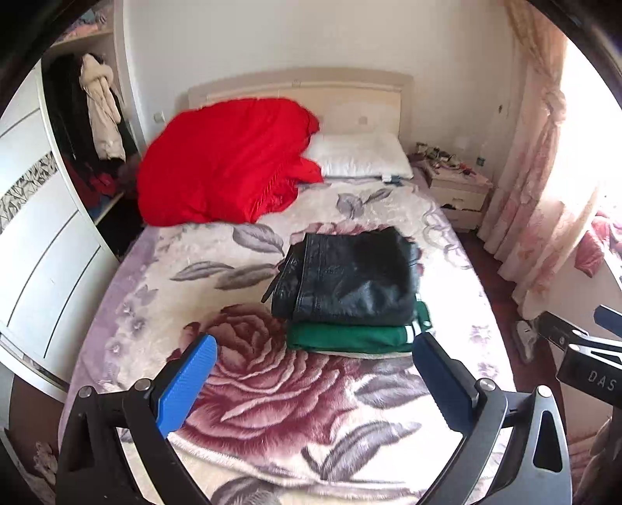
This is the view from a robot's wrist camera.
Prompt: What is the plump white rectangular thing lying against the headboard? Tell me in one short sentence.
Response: It is a white pillow.

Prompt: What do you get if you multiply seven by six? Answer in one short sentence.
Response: Seven times six is forty-two.

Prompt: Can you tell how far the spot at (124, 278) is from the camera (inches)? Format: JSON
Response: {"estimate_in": 25.0}

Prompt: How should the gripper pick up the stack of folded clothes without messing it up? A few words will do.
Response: Support from underneath, keep level

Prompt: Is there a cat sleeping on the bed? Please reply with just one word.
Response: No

